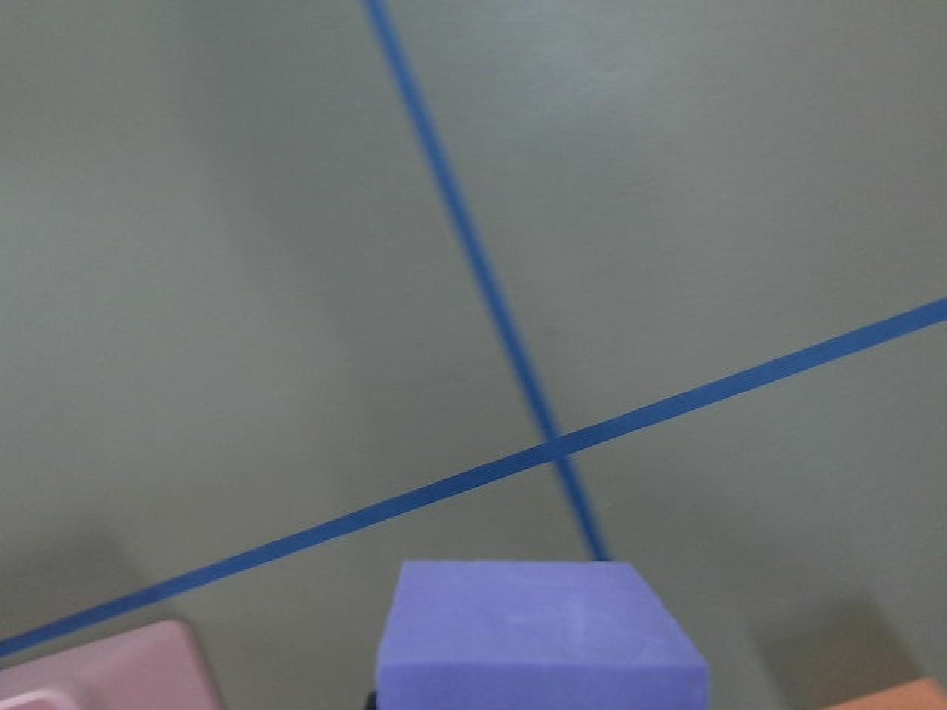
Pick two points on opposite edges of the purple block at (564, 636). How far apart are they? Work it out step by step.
Physical size ≈ 5.1 cm
Endpoints: (385, 636), (684, 636)
Apparent size = 684 − 385 = 299 px
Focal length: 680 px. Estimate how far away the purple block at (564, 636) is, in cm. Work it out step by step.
Depth = focal length × physical size / apparent size = 680 × 5.1 / 299 = 11.6 cm
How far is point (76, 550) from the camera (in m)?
0.428
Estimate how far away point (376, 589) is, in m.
0.392
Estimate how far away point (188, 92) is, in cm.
39.6
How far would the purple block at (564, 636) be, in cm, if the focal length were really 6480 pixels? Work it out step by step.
Depth = focal length × physical size / apparent size = 6480 × 5.1 / 299 = 110.5 cm
